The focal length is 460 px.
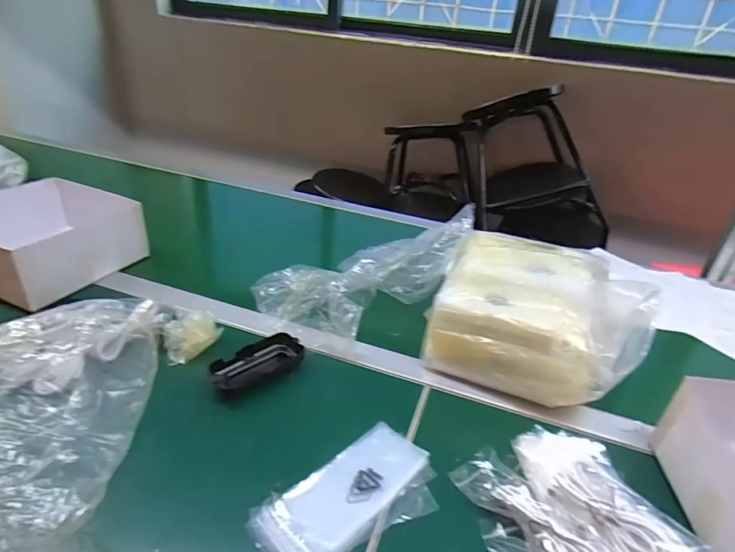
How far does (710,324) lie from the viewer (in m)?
0.72

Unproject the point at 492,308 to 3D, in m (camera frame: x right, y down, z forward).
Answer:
(0.142, 0.037, 0.520)

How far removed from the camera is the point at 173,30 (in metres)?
2.13

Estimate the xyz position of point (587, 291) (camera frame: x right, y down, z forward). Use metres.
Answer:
(0.257, 0.018, 0.534)

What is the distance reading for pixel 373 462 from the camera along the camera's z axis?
457 mm

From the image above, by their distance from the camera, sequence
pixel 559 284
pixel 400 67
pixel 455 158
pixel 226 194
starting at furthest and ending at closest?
1. pixel 400 67
2. pixel 226 194
3. pixel 455 158
4. pixel 559 284

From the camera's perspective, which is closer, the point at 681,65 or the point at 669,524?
the point at 669,524

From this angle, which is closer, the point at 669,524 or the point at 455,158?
the point at 669,524

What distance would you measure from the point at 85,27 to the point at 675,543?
2312 millimetres

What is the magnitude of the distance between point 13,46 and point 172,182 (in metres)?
0.68

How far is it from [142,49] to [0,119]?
0.77 meters

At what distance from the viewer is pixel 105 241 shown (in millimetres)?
681

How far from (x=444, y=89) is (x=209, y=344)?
251.3 cm

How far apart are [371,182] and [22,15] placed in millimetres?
1313

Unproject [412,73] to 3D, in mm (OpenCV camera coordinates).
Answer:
(262, -1182, 2671)

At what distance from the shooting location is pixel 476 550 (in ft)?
1.28

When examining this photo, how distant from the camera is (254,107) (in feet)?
8.47

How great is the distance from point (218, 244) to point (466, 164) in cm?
151.9

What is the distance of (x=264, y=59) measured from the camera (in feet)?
8.14

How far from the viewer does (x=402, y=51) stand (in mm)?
2616

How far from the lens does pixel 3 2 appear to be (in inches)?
58.21

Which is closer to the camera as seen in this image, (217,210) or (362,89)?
(217,210)

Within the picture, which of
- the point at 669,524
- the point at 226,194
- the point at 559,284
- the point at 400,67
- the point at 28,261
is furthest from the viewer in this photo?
the point at 400,67
